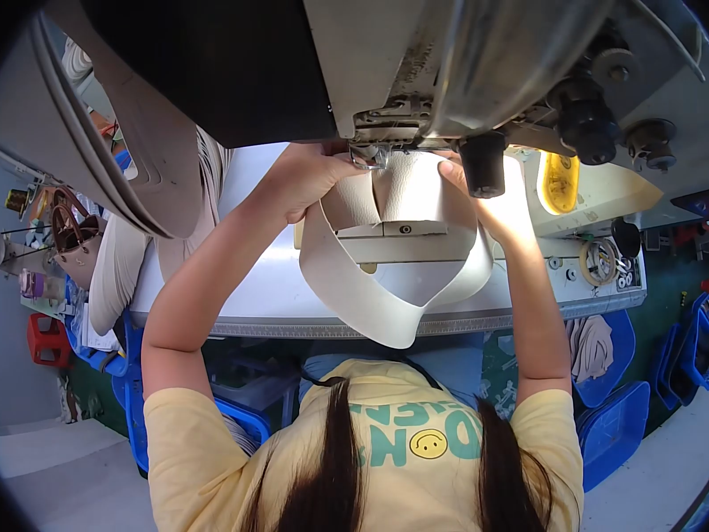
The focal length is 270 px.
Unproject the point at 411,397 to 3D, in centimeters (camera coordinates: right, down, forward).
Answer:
(7.8, 18.4, 34.4)

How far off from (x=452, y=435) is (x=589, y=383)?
52.86 inches

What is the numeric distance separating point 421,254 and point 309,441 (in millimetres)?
310

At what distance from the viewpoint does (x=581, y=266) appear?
374mm

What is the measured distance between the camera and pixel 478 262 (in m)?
0.258

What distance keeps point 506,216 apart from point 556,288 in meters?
0.288

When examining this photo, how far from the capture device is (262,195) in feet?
0.669

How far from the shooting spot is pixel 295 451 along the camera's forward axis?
0.195 metres

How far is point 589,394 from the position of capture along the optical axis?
0.809 m

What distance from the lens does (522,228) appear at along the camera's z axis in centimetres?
21.8

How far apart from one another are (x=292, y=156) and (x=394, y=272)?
26.3cm

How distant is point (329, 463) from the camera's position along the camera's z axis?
18.7cm

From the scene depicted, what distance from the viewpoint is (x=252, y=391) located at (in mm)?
747

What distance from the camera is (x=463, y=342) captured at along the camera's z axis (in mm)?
531

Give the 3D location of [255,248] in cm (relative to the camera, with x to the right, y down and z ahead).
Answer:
(-8.9, -1.6, 23.3)

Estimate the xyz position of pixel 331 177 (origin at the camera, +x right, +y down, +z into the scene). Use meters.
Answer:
(-0.019, -0.071, 0.212)

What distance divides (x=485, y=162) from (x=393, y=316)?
174 mm
